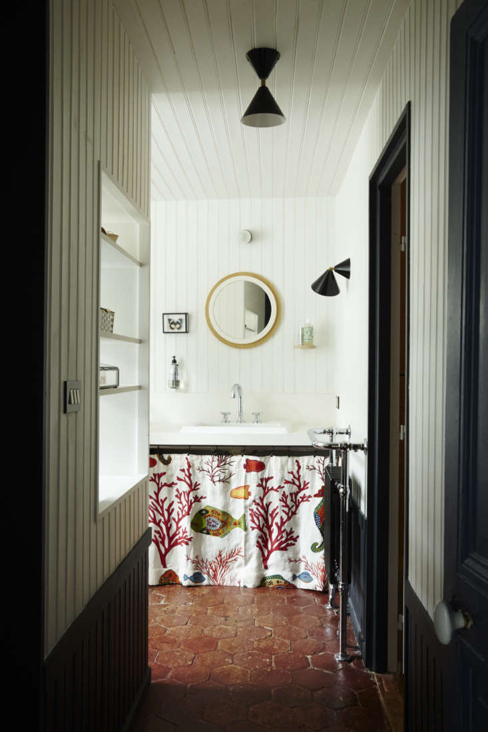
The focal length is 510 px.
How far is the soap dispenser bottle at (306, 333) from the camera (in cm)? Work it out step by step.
Edge pixels: (307, 318), (307, 347)
Actual size ~ 22.2 cm
Size in pixels = 347 - 318 = 29 px
Depth = focal length * actual size / size in pixels = 510 * 22.2 / 29 = 390.4 cm
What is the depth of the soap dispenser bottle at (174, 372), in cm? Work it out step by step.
Edge pixels: (174, 355), (174, 389)
Actual size ~ 26.7 cm
Size in pixels = 389 - 355 = 34 px
Depth = focal length * actual size / size in pixels = 510 * 26.7 / 34 = 400.5 cm
